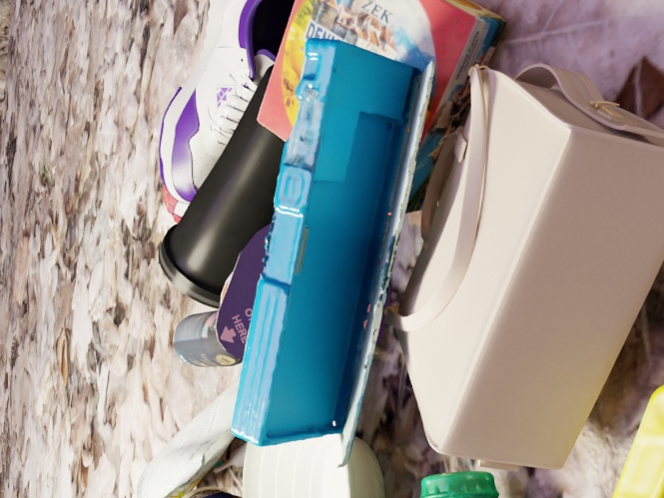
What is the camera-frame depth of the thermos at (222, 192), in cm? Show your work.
Edges: (272, 71), (159, 256)
True span across the line of sight ≈ 19.0 cm
Apparent span = √((272 − 159)² + (256 − 71)²) = 217 px
Focal length ≈ 920 px
Distance from the camera = focal length × true span / apparent span = 920 × 19.0 / 217 = 80.6 cm
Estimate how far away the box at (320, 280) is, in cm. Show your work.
Edges: (371, 52), (287, 443)
True span across the line of sight ≈ 24.2 cm
Apparent span = √((371 − 287)² + (443 − 52)²) = 400 px
Distance from the camera = focal length × true span / apparent span = 920 × 24.2 / 400 = 55.7 cm
